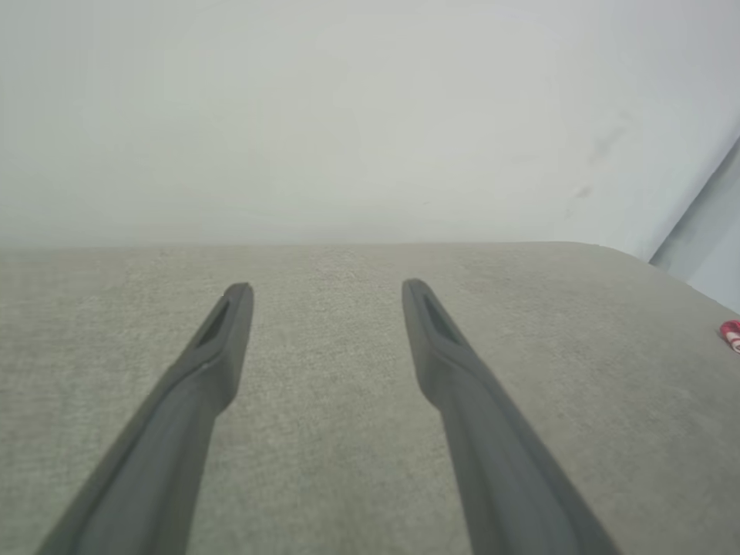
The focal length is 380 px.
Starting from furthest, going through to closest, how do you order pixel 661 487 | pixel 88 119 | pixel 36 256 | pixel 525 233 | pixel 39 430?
pixel 525 233
pixel 88 119
pixel 36 256
pixel 661 487
pixel 39 430

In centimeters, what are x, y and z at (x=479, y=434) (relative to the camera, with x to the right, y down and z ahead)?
(1.9, 2.7, 6.8)

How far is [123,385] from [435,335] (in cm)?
14.1

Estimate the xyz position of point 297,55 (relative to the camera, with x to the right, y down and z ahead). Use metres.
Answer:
(-0.074, -0.227, 0.372)

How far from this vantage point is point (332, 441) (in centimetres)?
15.9

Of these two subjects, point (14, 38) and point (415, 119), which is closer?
point (14, 38)

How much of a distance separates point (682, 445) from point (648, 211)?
85.4 cm

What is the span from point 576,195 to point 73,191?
784 mm

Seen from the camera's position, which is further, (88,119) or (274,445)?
(88,119)

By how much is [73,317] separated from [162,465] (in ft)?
0.556

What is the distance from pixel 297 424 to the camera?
0.161 metres

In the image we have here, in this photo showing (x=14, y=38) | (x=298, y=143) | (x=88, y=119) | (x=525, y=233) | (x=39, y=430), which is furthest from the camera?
(x=525, y=233)

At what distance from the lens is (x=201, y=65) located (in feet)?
1.106

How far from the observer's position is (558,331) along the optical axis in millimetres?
285

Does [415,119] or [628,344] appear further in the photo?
[415,119]

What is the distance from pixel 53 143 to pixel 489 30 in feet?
1.614

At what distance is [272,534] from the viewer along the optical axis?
12.4cm

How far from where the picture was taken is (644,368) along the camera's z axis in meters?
0.272

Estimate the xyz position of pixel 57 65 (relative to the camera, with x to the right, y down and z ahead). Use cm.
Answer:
(-26.3, -17.8, 28.7)

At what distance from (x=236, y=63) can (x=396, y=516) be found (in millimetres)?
388

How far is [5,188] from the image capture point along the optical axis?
1.032 ft

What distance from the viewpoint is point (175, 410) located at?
67 mm

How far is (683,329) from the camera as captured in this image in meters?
0.347
